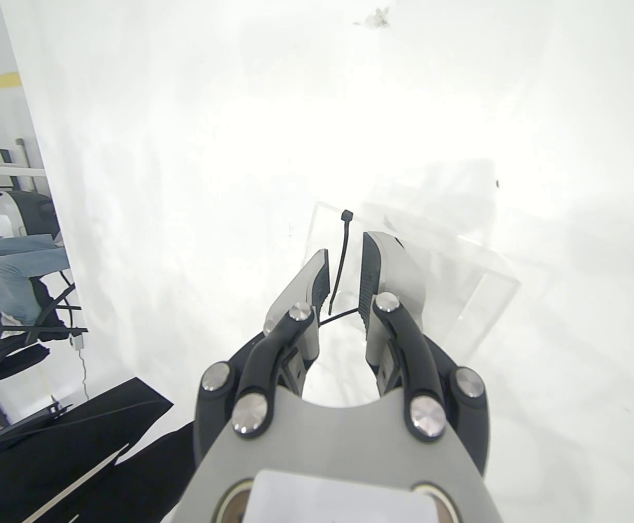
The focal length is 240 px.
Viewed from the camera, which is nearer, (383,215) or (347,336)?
(383,215)

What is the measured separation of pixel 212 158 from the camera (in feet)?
0.67

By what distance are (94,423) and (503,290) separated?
889 millimetres

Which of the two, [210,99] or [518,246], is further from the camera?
[210,99]

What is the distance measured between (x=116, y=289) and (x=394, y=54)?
1.447ft

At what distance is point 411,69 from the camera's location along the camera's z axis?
109 mm

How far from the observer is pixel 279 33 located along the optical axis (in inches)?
5.59

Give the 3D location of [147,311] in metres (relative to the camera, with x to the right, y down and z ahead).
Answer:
(-0.221, 0.065, 0.339)

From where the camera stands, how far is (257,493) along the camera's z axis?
0.156 feet

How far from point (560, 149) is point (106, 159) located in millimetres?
411

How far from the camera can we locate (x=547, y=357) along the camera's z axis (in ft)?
0.36

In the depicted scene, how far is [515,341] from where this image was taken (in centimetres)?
11.6

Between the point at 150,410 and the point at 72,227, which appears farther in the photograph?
the point at 150,410

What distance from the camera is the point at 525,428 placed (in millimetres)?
125

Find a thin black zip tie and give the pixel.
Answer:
(340, 262)

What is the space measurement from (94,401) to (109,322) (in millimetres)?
441

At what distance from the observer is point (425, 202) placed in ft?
0.40

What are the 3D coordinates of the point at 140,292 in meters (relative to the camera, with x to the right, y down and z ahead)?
(-0.228, 0.039, 0.336)

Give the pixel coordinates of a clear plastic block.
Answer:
[471, 289]
